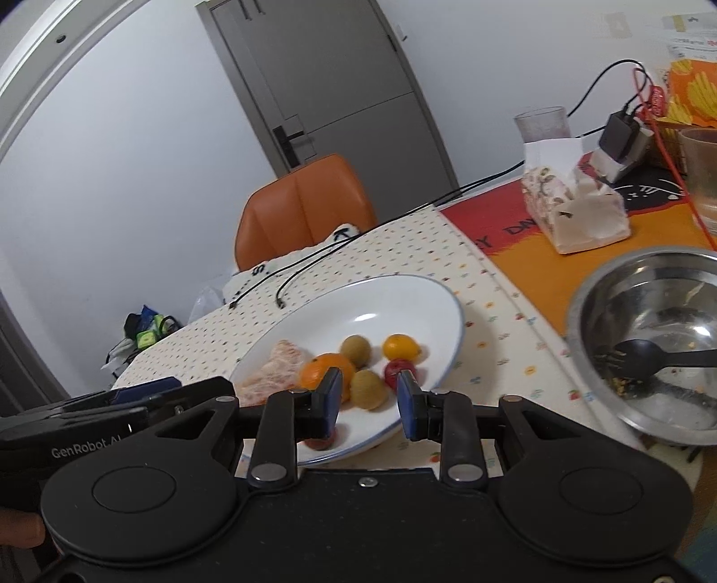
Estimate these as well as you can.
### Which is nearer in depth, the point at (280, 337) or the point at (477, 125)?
point at (280, 337)

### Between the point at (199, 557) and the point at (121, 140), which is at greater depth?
point at (121, 140)

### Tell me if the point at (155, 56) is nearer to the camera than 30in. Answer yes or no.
No.

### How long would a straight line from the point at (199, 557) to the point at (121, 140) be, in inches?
84.5

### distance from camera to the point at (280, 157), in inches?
62.6

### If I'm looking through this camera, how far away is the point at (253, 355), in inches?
12.0

